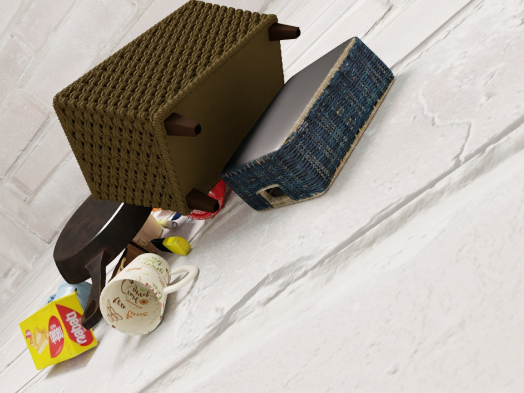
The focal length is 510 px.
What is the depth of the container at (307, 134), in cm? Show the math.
Edges: (369, 49), (254, 209)
True span parallel to the image plane ≈ 23.2 cm
Apparent span = sqrt((369 - 254)^2 + (209 - 49)^2) = 197 px
Distance from the camera = focal length * true span / apparent span = 510 * 23.2 / 197 = 60.1 cm
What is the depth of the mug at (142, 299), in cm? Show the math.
Edges: (166, 260), (114, 328)
True span parallel to the image plane ≈ 11.2 cm
Apparent span = sqrt((166 - 114)^2 + (328 - 260)^2) = 86 px
Distance from the camera = focal length * true span / apparent span = 510 * 11.2 / 86 = 66.4 cm
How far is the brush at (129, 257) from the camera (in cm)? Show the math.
Edges: (109, 279), (155, 250)
True span parallel to the image plane ≈ 9.4 cm
Apparent span = sqrt((155 - 109)^2 + (279 - 250)^2) = 54 px
Distance from the camera = focal length * true span / apparent span = 510 * 9.4 / 54 = 88.8 cm
